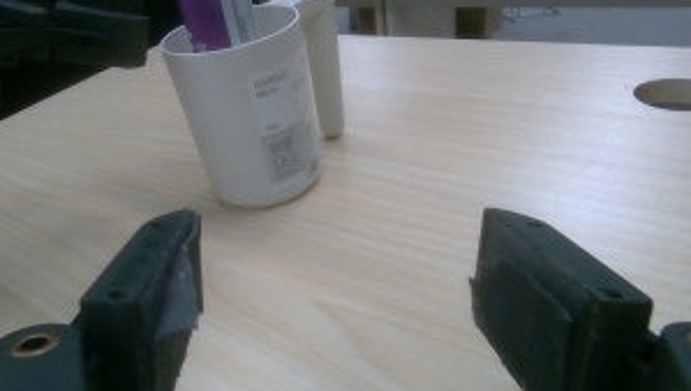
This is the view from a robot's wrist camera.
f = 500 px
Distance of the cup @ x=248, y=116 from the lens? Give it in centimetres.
Roughly 25.4 centimetres.

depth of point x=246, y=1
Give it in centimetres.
Roughly 25.7 centimetres.

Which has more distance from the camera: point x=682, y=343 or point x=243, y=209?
Point x=243, y=209.

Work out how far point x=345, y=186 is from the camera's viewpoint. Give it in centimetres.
Roughly 30.1 centimetres.

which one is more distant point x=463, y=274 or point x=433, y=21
Point x=433, y=21.

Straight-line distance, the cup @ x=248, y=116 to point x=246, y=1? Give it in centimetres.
Roughly 6.0 centimetres.

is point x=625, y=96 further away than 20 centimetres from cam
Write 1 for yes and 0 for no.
1

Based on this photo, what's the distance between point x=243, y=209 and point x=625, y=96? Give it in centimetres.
Roughly 26.0 centimetres.

